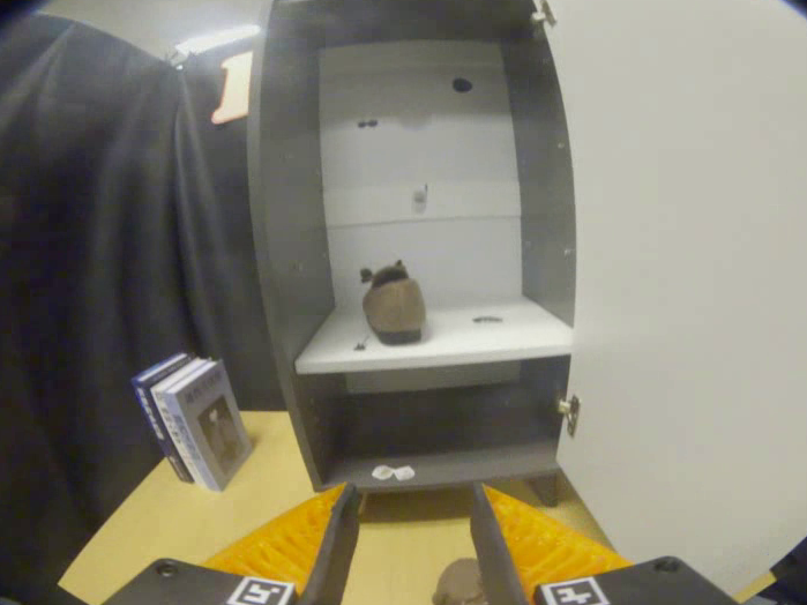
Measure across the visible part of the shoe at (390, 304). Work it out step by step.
Physical size: about 7.6 cm
Endpoints: (363, 311), (422, 297)
Size in the image = sqrt((422 - 363)^2 + (311 - 297)^2) = 61 px
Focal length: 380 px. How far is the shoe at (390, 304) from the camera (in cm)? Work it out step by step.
Depth = focal length * physical size / size in the image = 380 * 7.6 / 61 = 47.3 cm
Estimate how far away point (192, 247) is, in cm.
79.5
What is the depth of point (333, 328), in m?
0.548
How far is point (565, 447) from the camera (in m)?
0.468
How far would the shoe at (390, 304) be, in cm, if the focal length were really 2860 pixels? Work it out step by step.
Depth = focal length * physical size / size in the image = 2860 * 7.6 / 61 = 356.3 cm
